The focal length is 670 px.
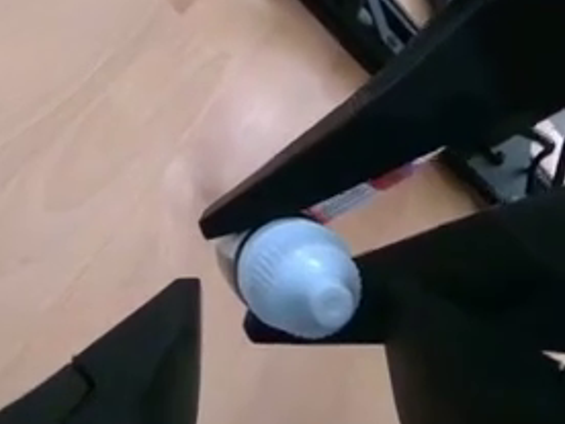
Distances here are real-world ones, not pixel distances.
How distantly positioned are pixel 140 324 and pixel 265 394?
0.220 m

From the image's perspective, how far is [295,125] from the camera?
38.1cm

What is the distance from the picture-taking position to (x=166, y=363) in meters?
0.076

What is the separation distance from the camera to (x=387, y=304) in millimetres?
109

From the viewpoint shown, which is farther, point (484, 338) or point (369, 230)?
point (369, 230)

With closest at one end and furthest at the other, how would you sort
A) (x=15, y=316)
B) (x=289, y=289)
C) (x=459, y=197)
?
1. (x=289, y=289)
2. (x=15, y=316)
3. (x=459, y=197)

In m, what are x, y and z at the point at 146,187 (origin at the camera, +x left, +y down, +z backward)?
(0.062, -0.011, -0.297)

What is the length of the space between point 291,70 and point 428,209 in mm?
124

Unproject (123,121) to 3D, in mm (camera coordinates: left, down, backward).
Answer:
(74, -42, -303)

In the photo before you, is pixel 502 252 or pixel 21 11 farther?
pixel 21 11

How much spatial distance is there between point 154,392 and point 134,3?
0.303 meters

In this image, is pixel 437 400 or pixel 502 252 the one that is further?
pixel 502 252

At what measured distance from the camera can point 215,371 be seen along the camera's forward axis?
28.4cm

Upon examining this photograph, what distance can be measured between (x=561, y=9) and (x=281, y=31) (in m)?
0.321

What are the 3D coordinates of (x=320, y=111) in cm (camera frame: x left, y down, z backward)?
(-2.2, -6.1, -40.3)

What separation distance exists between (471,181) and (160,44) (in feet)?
0.789

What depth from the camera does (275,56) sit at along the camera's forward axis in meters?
0.395

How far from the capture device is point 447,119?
4.28 inches

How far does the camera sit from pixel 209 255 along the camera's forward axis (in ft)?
1.004

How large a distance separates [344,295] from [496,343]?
0.030 m

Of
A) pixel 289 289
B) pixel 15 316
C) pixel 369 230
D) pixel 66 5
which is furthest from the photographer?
pixel 369 230

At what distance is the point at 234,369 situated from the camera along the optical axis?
0.951 feet

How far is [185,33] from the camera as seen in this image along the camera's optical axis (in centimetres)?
35.3
